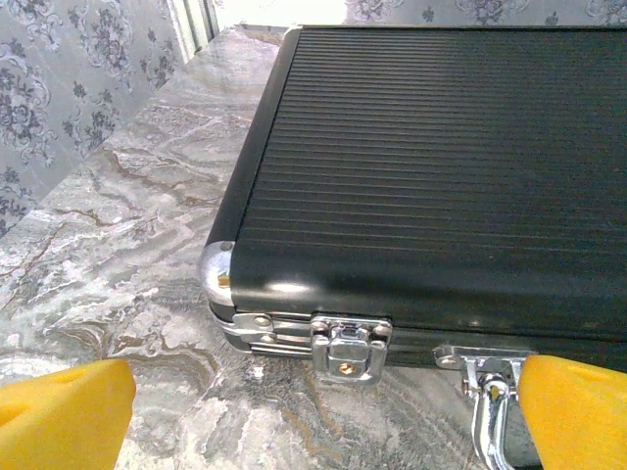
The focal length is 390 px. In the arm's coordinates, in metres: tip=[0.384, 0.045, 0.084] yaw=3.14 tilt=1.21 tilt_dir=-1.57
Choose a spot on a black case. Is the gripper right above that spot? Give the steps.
Black case: pixel (429, 181)
Where the gripper would land: (325, 456)
Gap right in the picture: about 0.040 m
Gap up in the picture: about 0.074 m
Picture right, in the arm's axes = (cos(yaw), sin(yaw)) = (cos(3.14), sin(3.14)) = (-1.000, 0.002)
Picture up, in the arm's axes = (-sin(yaw), cos(yaw)) = (-0.002, -1.000)
Move = gap right * picture right + gap up * picture up = 0.040 * (-1.000, 0.002) + 0.074 * (-0.002, -1.000) = (-0.040, -0.074) m
Target = tip + move = (0.384, 0.045) + (-0.040, -0.074) = (0.344, -0.029) m
Length of the move = sqrt((-0.040)^2 + (-0.074)^2) = 0.084 m
Lined up (within 0.02 m)? 0.084 >= 0.02, so no
